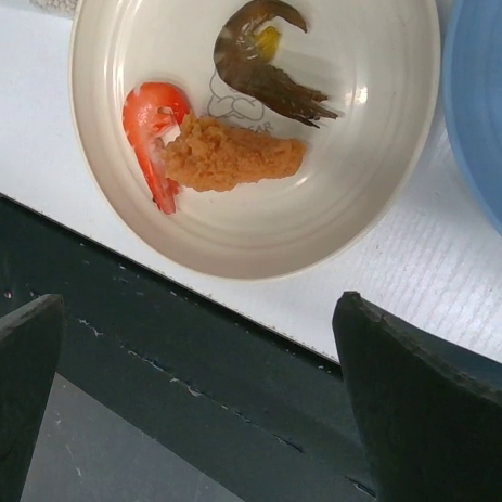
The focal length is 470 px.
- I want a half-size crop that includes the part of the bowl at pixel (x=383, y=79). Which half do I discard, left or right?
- Left.
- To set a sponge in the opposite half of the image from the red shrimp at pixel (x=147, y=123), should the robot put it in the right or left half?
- Right.
